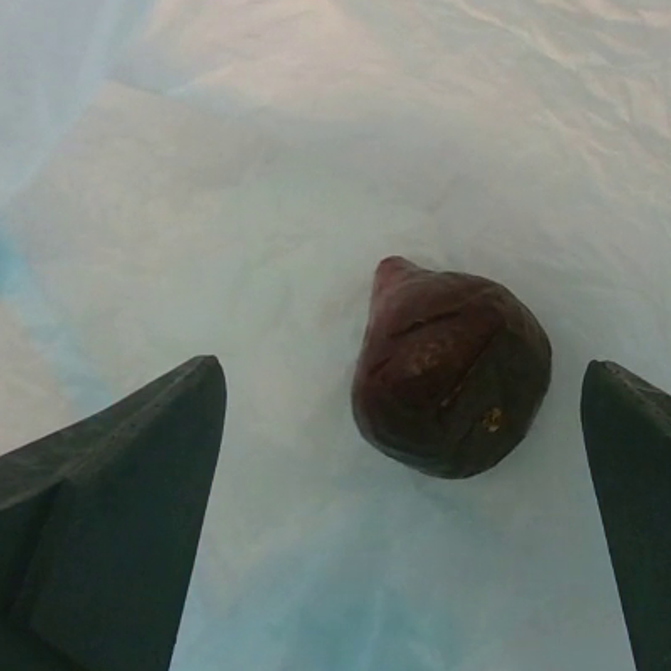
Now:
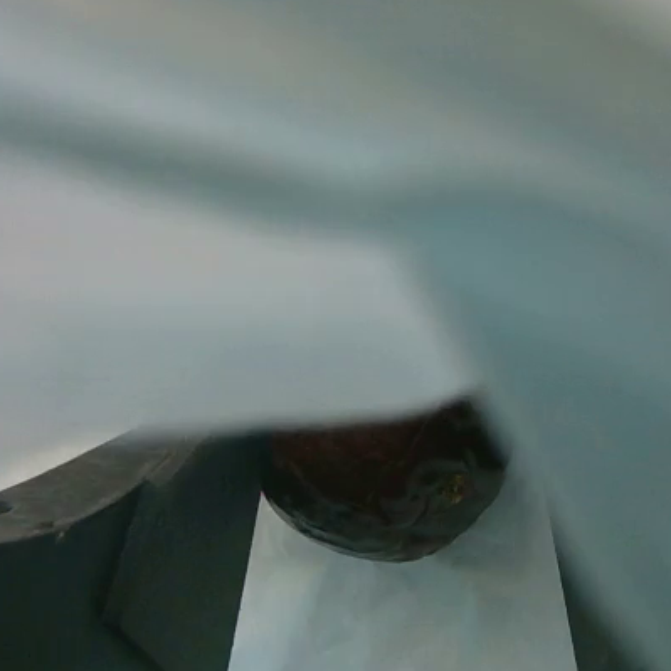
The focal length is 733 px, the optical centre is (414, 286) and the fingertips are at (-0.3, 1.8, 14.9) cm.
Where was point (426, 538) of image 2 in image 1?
[469, 457]
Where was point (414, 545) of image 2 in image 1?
[461, 459]
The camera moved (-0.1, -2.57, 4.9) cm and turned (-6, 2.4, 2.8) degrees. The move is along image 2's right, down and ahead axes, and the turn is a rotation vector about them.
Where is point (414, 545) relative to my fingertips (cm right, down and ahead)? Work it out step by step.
Match in image 1: (461, 459)
Lens distortion: small
Corrected for the turn = (461, 459) rotated by (6, -2.4, -2.8) degrees = (436, 378)
Shift in y = 378 - 545 = -167 px
Pixels from centre = 378 - 286 = 92 px
Depth = (focal length * move down - pixels from centre * move ahead) / shift = (733 * (-2.57) - 92 * 4.9) / (-167) = (-1883.81 - 450.8) / (-167) = -2334.61 / (-167) = 14.0 cm
Right of the camera = (x - centre x) * depth / focal length = (414 - 414) * 14.0 / 733 = 0.0 cm
Down from the camera = (y - centre y) * depth / focal length = (545 - 286) * 14.0 / 733 = 4.9 cm
From the fingertips = (right, down, depth) - fingertips = (0.0, 4.9, 14.0) - (-0.3, 1.8, 14.9) = (0.3, 3.1, -0.9) cm
Between the fingers? maybe
